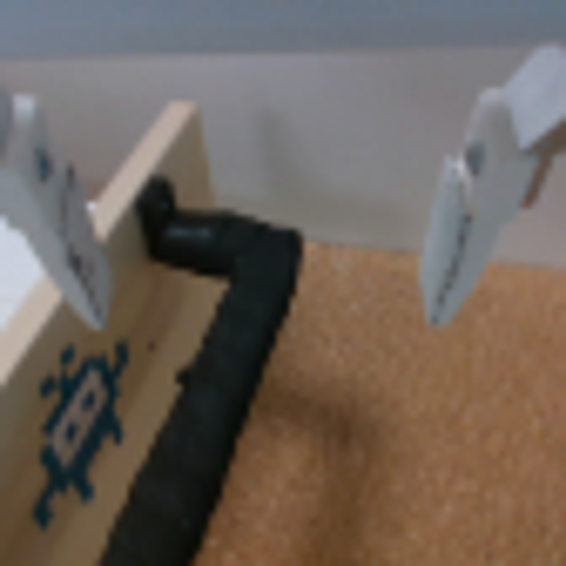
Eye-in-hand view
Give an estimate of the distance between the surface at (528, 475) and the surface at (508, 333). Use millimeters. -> 109
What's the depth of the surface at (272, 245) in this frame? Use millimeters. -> 331
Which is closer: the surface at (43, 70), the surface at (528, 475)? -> surface at (528, 475)
